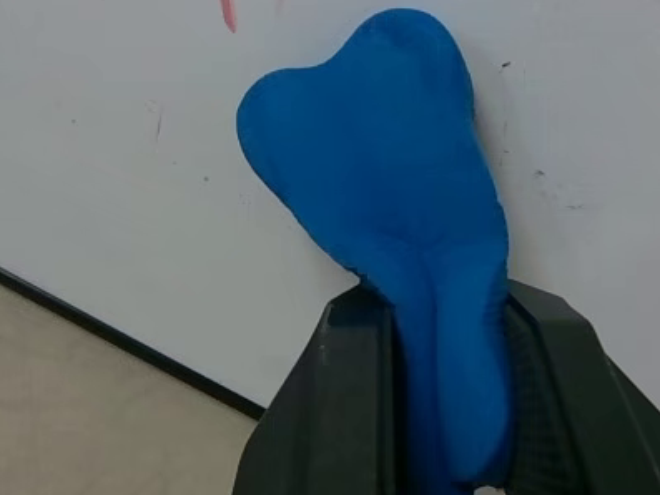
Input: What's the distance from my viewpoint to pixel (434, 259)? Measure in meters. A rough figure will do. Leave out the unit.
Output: 0.09
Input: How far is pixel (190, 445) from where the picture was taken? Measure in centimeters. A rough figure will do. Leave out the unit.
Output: 15
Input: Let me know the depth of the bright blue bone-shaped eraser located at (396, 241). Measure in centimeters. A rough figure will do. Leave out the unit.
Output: 9
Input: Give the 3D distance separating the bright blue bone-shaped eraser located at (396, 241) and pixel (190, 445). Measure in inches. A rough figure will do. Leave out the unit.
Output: 3
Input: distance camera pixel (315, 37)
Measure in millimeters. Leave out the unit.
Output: 105
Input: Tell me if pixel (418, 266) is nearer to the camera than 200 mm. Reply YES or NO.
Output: YES.
